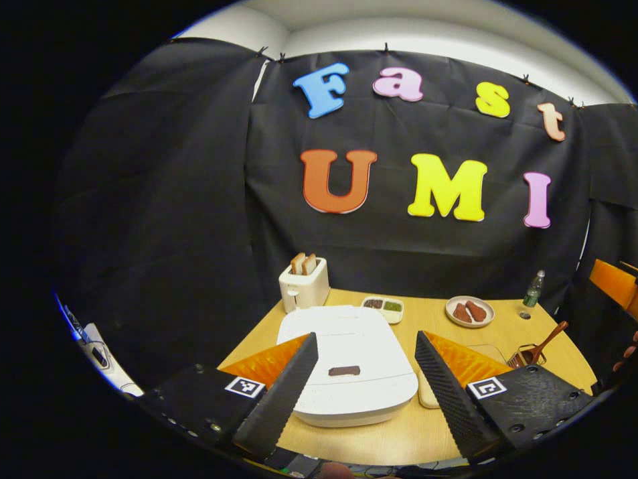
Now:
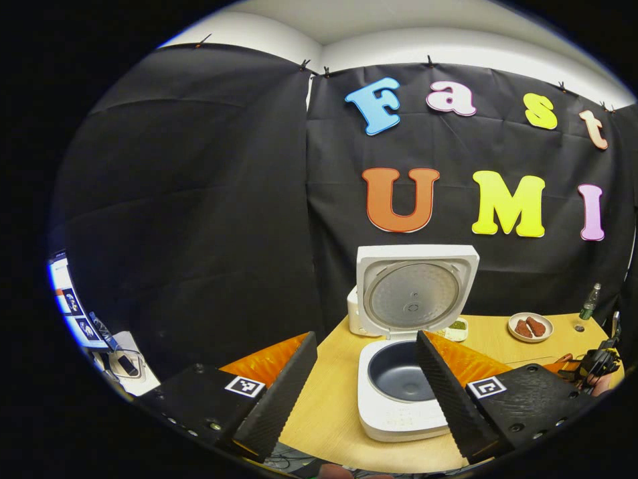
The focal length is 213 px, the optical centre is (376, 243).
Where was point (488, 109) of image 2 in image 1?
[436, 95]
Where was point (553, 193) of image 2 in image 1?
[495, 178]
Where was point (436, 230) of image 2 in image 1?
[372, 211]
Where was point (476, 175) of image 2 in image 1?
[414, 158]
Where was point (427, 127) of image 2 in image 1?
[370, 111]
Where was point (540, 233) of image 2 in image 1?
[479, 217]
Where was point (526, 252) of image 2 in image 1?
[464, 235]
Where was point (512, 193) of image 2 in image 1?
[451, 176]
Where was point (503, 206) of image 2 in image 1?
[440, 188]
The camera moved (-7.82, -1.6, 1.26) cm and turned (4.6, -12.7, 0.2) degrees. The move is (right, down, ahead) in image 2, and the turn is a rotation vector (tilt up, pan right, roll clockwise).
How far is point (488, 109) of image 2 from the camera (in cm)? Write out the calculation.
In image 1: (436, 95)
Lens distortion: too large to triangulate
Depth ≈ 67.1 cm
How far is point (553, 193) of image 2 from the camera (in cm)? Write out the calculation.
In image 1: (495, 178)
Lens distortion: too large to triangulate
Depth ≈ 65.0 cm
